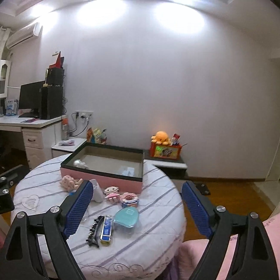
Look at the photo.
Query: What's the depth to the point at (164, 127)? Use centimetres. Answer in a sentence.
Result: In camera coordinates, the point at (164, 127) has a depth of 156.4 centimetres.
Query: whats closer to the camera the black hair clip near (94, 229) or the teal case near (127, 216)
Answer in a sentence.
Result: In this photo, of the black hair clip near (94, 229) and the teal case near (127, 216), the one closer to the camera is the black hair clip.
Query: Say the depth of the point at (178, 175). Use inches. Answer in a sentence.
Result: Relative to the camera, the point at (178, 175) sits at a depth of 52.5 inches.
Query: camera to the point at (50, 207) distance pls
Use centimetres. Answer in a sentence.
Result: Looking through the camera, the point at (50, 207) is about 25.9 centimetres away.
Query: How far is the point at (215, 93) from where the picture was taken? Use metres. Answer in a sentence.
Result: From the viewpoint of this photo, the point at (215, 93) is 1.426 metres away.
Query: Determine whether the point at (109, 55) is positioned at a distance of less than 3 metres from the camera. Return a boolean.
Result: True
